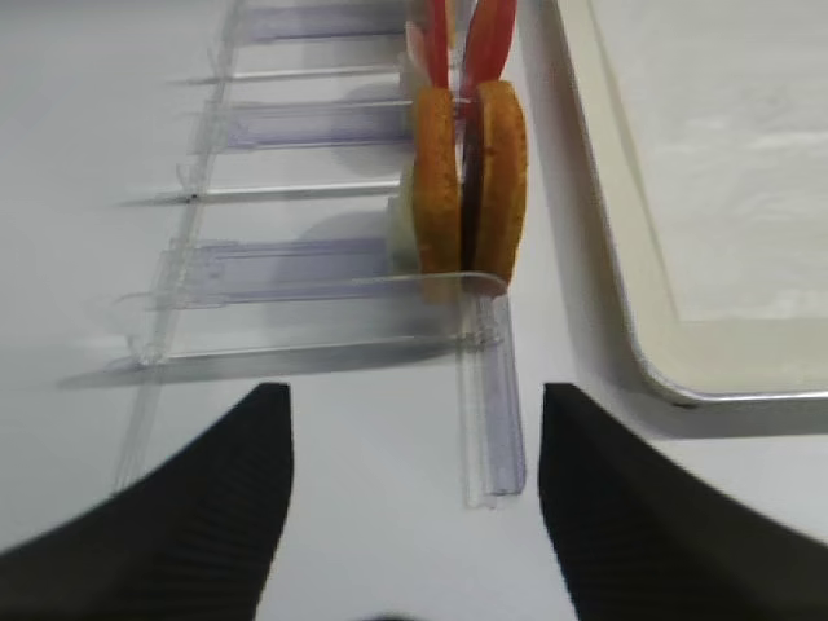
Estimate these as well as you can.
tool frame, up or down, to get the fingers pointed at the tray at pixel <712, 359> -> down
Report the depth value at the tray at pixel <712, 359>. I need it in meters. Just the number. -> 0.308
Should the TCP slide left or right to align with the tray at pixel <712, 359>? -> right
